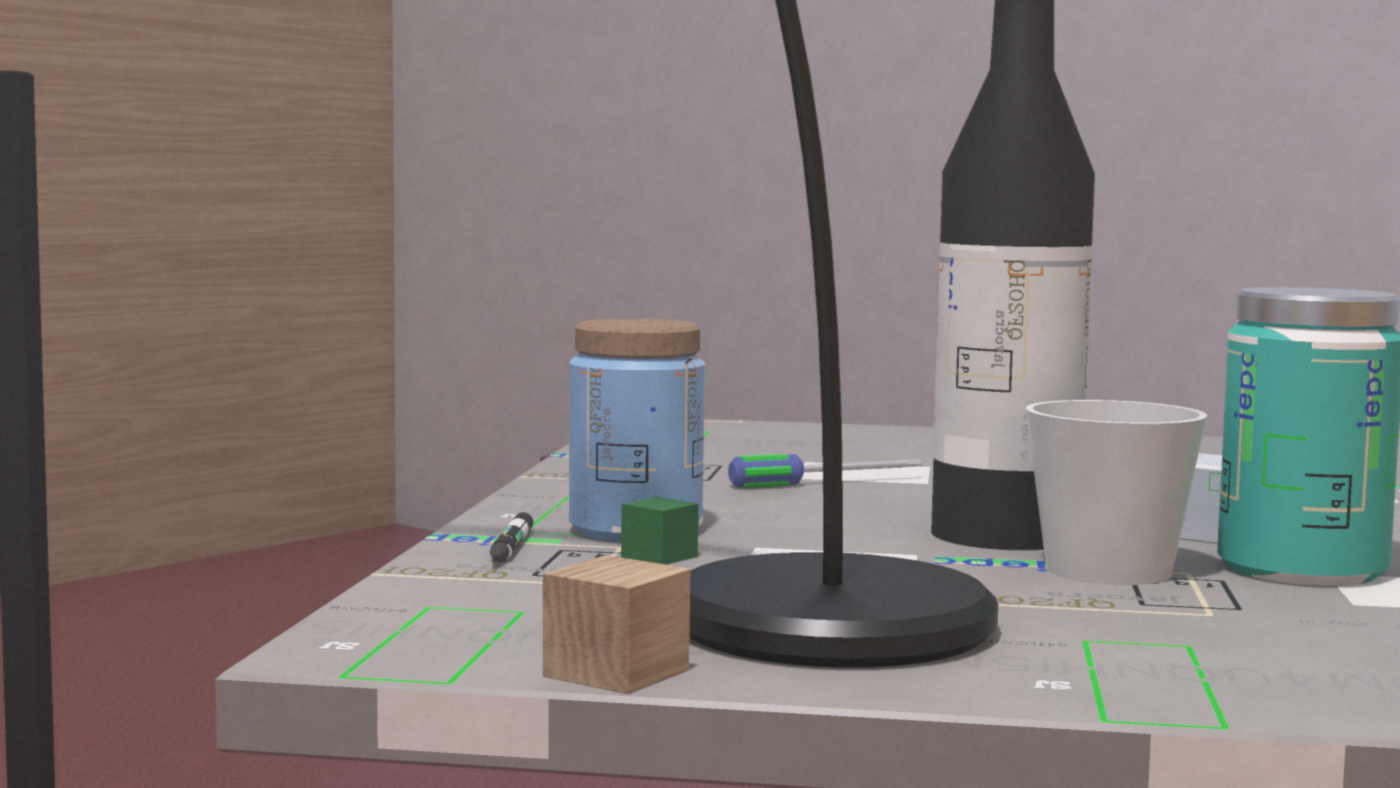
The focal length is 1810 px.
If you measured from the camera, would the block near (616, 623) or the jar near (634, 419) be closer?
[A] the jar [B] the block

[B] the block

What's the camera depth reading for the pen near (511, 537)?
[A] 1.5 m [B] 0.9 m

[B] 0.9 m

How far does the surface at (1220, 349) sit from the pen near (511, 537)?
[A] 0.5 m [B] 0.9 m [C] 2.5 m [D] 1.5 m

[C] 2.5 m

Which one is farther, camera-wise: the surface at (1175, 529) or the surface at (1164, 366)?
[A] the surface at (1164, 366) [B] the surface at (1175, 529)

[A] the surface at (1164, 366)

